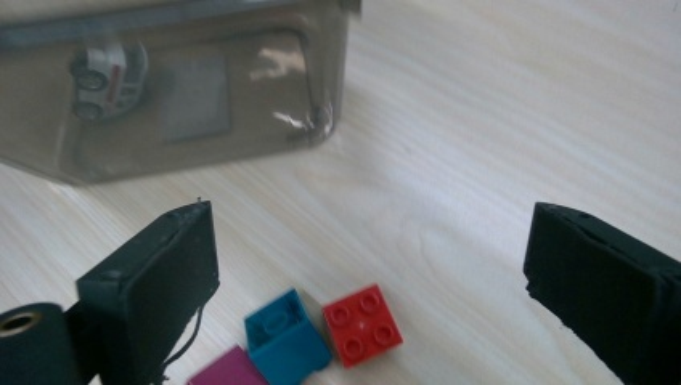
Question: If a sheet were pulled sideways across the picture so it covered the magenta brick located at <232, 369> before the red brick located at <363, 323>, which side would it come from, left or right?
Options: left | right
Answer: left

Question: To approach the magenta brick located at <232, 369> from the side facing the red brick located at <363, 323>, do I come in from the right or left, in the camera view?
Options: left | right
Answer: right

